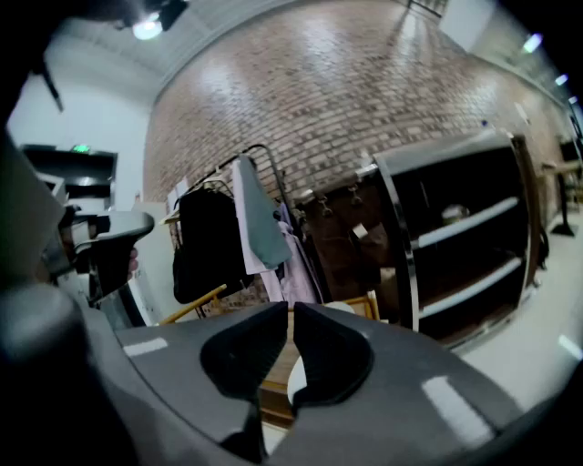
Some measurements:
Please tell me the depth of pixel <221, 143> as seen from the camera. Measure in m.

About 1.054 metres from the camera.

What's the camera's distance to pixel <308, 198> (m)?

0.466 metres, roughly.

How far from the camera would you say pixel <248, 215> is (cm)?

49.9 centimetres or so.

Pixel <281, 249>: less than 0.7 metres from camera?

yes

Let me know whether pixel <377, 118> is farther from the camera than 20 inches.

yes

